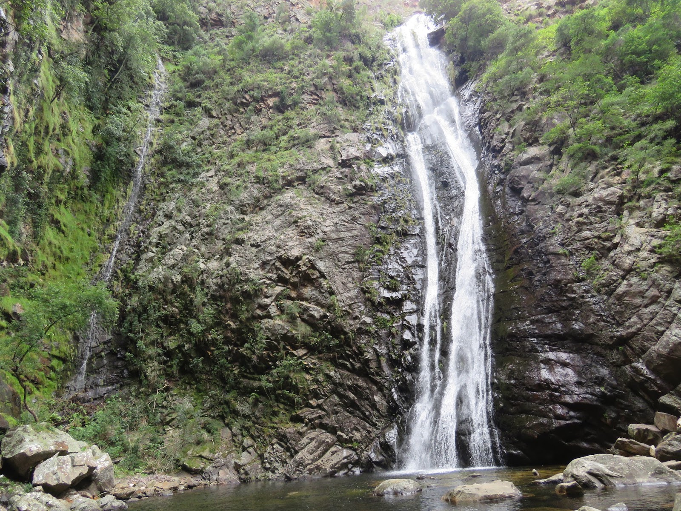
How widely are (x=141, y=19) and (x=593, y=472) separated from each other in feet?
101

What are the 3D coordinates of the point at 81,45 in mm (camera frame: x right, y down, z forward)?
(-13881, -11217, 20125)

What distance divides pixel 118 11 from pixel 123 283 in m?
15.3

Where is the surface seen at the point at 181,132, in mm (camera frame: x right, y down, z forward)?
(-10679, -8278, 25266)

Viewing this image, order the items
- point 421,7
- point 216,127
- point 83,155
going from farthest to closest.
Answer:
point 421,7
point 216,127
point 83,155

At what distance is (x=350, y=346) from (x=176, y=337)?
8362mm

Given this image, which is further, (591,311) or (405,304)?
(405,304)

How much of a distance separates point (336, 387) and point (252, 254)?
7.65 m

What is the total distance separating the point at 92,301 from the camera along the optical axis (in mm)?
13547

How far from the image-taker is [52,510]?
8.81 meters

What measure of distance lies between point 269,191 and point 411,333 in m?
11.5

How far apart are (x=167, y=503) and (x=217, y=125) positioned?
2287cm

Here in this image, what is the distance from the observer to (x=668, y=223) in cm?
1265

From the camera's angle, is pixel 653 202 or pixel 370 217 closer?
pixel 653 202

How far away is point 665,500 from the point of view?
21.5ft

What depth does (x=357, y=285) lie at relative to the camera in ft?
59.0

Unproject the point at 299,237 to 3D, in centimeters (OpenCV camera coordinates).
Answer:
(-207, -91, 1897)

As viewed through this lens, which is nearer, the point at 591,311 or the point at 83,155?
the point at 591,311

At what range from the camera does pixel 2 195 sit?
13766 mm

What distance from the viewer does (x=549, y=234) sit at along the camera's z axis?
52.5 ft

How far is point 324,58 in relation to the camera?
100 ft

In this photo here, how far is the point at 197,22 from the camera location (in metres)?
31.9

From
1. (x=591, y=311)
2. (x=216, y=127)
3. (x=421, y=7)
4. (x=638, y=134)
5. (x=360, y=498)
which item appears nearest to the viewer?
(x=360, y=498)
